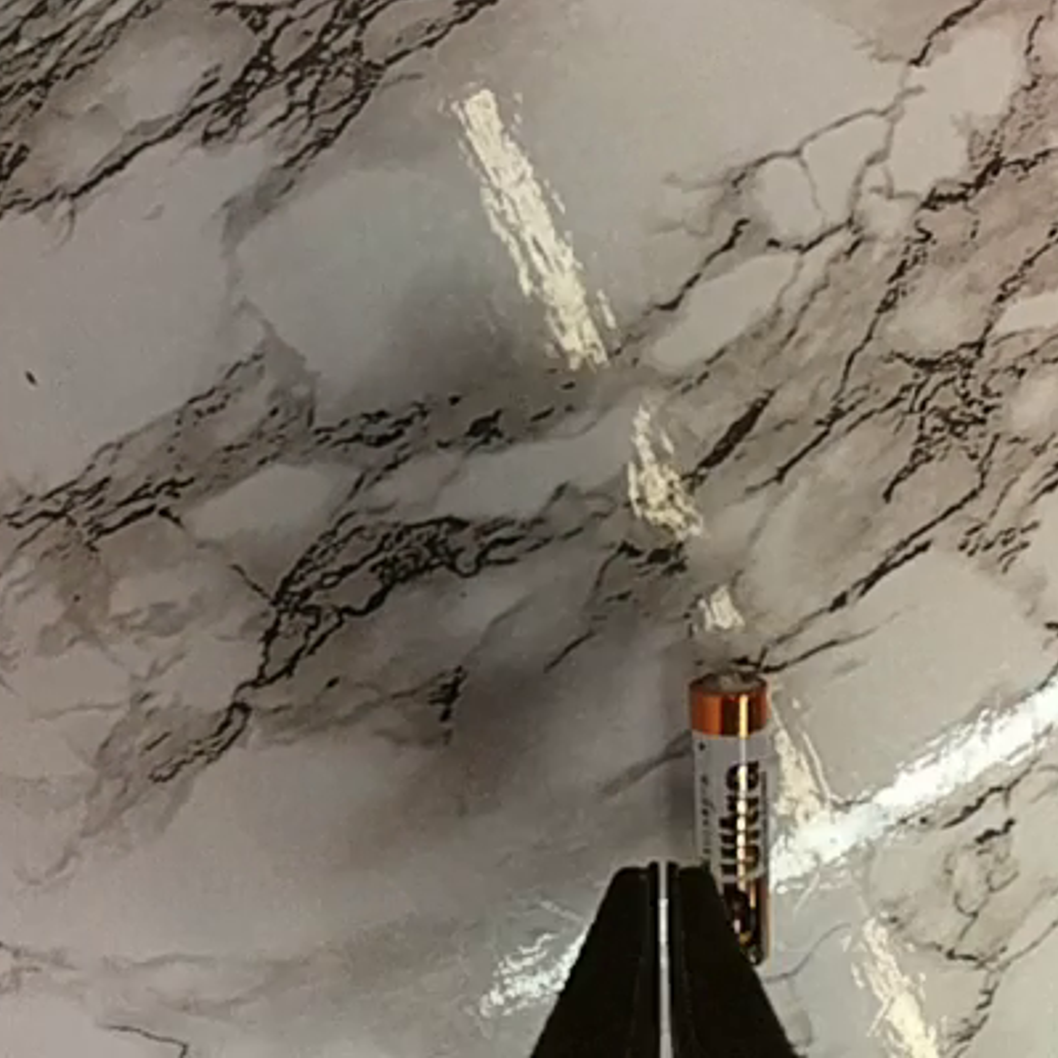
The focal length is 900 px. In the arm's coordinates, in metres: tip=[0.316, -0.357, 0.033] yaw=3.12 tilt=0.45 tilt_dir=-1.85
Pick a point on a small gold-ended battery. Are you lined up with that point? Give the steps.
Small gold-ended battery: pixel (730, 701)
Spot straight below the gripper: (644, 822)
Gap right in the picture ~ 0.012 m
Gap up in the picture ~ 0.019 m
Picture right, in the arm's axes = (cos(yaw), sin(yaw)) = (cos(3.12), sin(3.12)) = (-1.000, 0.022)
Picture up, in the arm's axes = (-sin(yaw), cos(yaw)) = (-0.022, -1.000)
Move = gap right * picture right + gap up * picture up = 0.012 * (-1.000, 0.022) + 0.019 * (-0.022, -1.000) = (-0.012, -0.019) m
Target = tip + move = (0.316, -0.357) + (-0.012, -0.019) = (0.304, -0.376) m
Length of the move = sqrt((-0.012)**2 + (-0.019)**2) = 0.022 m
Lined up (within 0.02 m)? 0.022 >= 0.02, so no
